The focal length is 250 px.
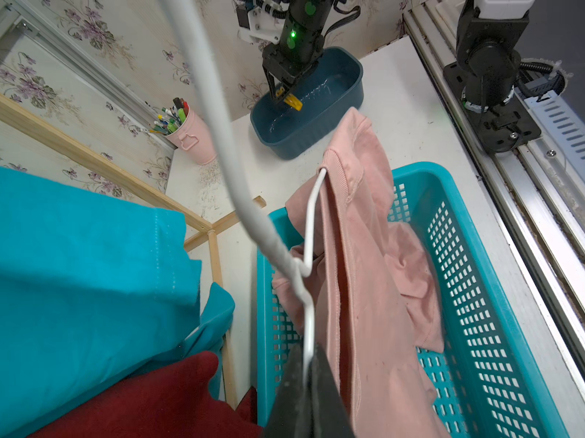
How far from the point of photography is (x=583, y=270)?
26.5 cm

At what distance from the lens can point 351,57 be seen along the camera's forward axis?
0.48 meters

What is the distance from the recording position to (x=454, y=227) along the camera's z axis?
0.26 m

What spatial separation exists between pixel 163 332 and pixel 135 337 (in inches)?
0.63

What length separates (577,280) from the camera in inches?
10.38

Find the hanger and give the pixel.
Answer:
(227, 152)

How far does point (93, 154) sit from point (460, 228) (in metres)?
0.48

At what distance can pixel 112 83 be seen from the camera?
669 millimetres

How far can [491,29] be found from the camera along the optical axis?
0.28 meters

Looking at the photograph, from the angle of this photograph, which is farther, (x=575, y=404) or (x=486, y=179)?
(x=486, y=179)

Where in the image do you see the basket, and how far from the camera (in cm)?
[467, 304], 26.2 cm

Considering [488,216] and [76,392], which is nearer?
[76,392]

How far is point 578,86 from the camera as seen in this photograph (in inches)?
13.17

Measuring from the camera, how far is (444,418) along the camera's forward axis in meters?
0.27

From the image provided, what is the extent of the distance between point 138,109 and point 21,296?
0.76 metres

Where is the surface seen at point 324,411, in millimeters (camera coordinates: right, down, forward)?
(8, 46, 62)

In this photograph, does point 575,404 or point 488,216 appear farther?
point 488,216

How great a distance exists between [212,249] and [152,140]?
1.479 ft

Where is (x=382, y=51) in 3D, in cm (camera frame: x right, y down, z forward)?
(20.9, -36.0, 54.5)
